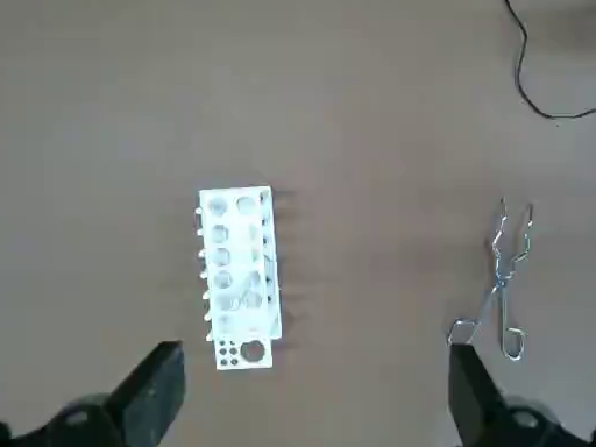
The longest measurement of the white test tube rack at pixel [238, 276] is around 22.7 centimeters.
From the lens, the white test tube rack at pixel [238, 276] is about 54.9 centimeters away.
